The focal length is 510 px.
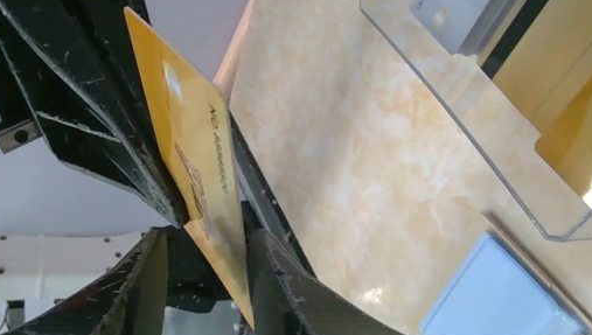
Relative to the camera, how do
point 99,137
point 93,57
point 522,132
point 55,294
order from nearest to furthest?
point 93,57 → point 99,137 → point 522,132 → point 55,294

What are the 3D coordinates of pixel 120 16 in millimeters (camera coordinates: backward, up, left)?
(-168, 52, 61)

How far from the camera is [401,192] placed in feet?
1.302

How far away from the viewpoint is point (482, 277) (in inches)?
12.46

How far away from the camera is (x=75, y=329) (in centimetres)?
7.3

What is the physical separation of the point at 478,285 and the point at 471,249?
0.026 m

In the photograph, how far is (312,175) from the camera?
1.702 feet

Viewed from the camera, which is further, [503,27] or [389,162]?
[389,162]

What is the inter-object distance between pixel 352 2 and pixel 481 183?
214 mm

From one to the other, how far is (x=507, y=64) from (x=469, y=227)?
102mm

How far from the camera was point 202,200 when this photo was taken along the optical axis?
14.4 centimetres

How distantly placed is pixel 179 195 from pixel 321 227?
352 millimetres

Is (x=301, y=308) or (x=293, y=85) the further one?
(x=293, y=85)

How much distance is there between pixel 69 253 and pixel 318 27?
336 mm

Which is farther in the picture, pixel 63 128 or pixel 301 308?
pixel 63 128

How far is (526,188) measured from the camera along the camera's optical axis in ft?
0.993

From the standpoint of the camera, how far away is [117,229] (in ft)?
2.919

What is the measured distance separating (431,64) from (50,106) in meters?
0.268

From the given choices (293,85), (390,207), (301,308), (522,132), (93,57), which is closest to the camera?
(301,308)

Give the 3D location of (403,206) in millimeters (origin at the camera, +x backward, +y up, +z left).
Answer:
(-395, -29, -79)

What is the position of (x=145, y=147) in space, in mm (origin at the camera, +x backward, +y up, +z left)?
(-159, 6, 49)

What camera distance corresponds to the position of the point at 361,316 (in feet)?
0.289

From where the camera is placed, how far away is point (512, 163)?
31.1 cm
